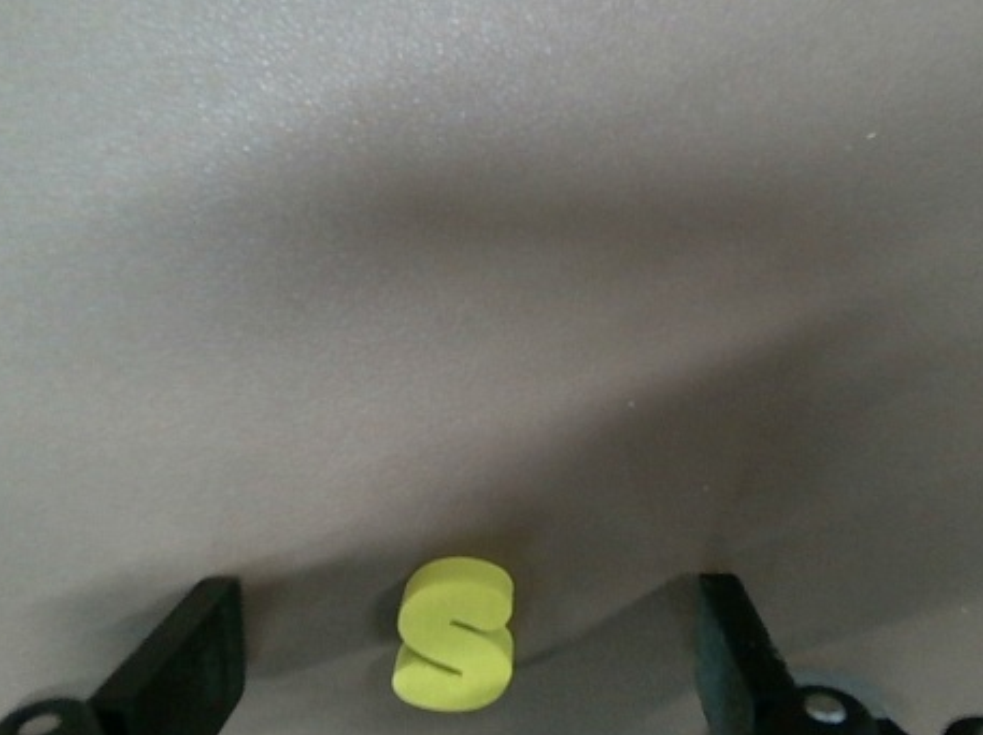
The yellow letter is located 1.1 inches from the end effector's fingertips.
